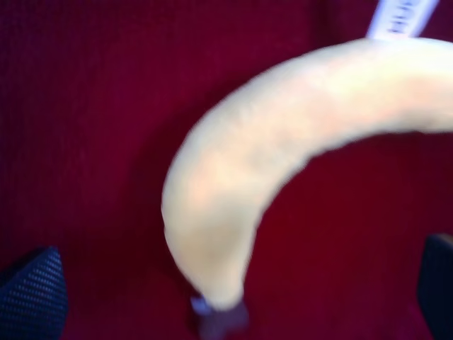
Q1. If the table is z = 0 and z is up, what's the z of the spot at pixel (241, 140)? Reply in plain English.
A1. Measured up from the table, the spot at pixel (241, 140) is at 3.2 cm.

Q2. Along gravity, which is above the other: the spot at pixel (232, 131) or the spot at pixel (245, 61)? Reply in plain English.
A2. The one that's higher is the spot at pixel (232, 131).

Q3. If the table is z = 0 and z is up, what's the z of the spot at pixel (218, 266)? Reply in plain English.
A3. The spot at pixel (218, 266) is 2.7 cm above the table.

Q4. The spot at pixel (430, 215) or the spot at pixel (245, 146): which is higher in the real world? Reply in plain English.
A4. Of the spot at pixel (430, 215) and the spot at pixel (245, 146), the spot at pixel (245, 146) is higher.

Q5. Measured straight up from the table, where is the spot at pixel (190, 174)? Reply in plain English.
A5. Measured up from the table, the spot at pixel (190, 174) is at 3.0 cm.

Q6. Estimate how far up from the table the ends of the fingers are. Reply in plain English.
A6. The tool tip's height over the table is 10.2 cm.

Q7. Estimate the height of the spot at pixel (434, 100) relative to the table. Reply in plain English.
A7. The spot at pixel (434, 100) is 3.3 cm above the table.

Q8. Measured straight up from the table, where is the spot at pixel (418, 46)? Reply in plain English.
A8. Relative to the table, the height of the spot at pixel (418, 46) is 3.1 cm.

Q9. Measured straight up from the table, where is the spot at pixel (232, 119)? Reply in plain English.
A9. The spot at pixel (232, 119) is 2.9 cm above the table.

